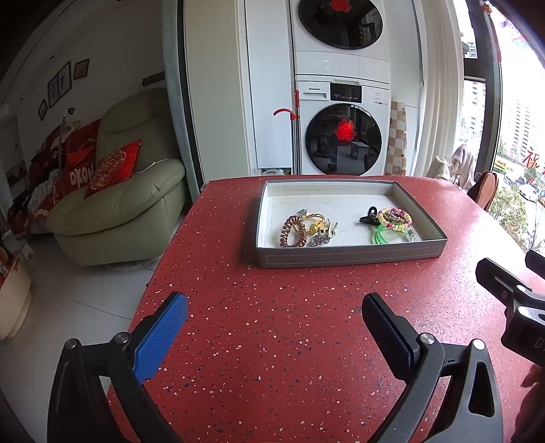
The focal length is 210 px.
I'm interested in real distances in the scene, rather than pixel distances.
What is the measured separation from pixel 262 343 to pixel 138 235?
0.905 metres

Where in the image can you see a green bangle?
(386,235)

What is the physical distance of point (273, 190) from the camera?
0.430m

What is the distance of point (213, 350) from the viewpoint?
0.187 metres

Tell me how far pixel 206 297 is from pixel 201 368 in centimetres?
9.4

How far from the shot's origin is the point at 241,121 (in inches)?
34.58

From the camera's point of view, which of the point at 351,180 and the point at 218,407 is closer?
the point at 218,407

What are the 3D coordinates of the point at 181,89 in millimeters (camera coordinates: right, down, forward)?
(-456, -700, 772)

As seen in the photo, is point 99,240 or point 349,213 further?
point 99,240

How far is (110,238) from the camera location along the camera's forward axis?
0.815 metres

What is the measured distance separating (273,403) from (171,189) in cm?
96.8

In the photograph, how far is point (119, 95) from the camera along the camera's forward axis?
1.300 m

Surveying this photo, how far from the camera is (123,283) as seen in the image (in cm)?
95.6

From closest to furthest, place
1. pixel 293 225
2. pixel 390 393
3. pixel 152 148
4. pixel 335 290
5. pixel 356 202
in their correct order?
pixel 390 393 → pixel 335 290 → pixel 293 225 → pixel 356 202 → pixel 152 148

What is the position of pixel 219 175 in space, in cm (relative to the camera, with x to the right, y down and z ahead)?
(-29.1, -30.4, 105.4)

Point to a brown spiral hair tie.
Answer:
(292,232)

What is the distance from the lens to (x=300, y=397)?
143 mm

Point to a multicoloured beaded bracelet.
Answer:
(395, 217)

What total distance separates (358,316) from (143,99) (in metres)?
1.693

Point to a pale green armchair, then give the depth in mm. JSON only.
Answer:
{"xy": [129, 204], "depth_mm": 747}

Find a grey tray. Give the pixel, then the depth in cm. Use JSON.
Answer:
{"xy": [351, 257], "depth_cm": 25.8}

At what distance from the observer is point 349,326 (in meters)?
0.198

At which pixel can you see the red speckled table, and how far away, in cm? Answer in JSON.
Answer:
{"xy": [272, 340], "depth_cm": 19.4}
